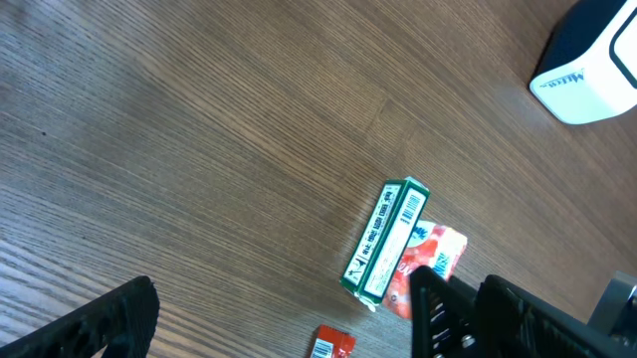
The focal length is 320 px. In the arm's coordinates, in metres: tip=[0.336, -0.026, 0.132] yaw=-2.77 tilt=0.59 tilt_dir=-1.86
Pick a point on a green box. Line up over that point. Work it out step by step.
Green box: at (365, 278)
Spot straight below the gripper: (239, 226)
Offset right in the picture ≈ 0.086 m
Offset up in the picture ≈ -0.038 m
Picture right, in the arm's axes = (cos(yaw), sin(yaw)) = (cos(-2.77), sin(-2.77)) = (-0.932, -0.363)
Picture up, in the arm's axes = (-sin(yaw), cos(yaw)) = (0.363, -0.932)
Move = offset right × picture right + offset up × picture up = 0.086 × (-0.932, -0.363) + (-0.038) × (0.363, -0.932) = (-0.094, 0.004) m
New position = tip + move = (0.336, -0.026) + (-0.094, 0.004) = (0.242, -0.022) m
Length of the move = √((-0.094)² + 0.004²) = 0.094 m
Already lined up (within 0.02 m)? 0.094 ≥ 0.02, so no
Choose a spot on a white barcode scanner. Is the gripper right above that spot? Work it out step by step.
White barcode scanner: at (582, 85)
Spot straight below the gripper: (239, 226)
Offset right in the picture ≈ 0.315 m
Offset up in the picture ≈ 0.128 m
Picture right, in the arm's axes = (cos(yaw), sin(yaw)) = (cos(-2.77), sin(-2.77)) = (-0.932, -0.363)
Picture up, in the arm's axes = (-sin(yaw), cos(yaw)) = (0.363, -0.932)
Move = offset right × picture right + offset up × picture up = 0.315 × (-0.932, -0.363) + 0.128 × (0.363, -0.932) = (-0.247, -0.234) m
New position = tip + move = (0.336, -0.026) + (-0.247, -0.234) = (0.089, -0.260) m
Length of the move = √((-0.247)² + (-0.234)²) = 0.340 m
Lined up (within 0.02 m)? 0.340 ≥ 0.02, so no
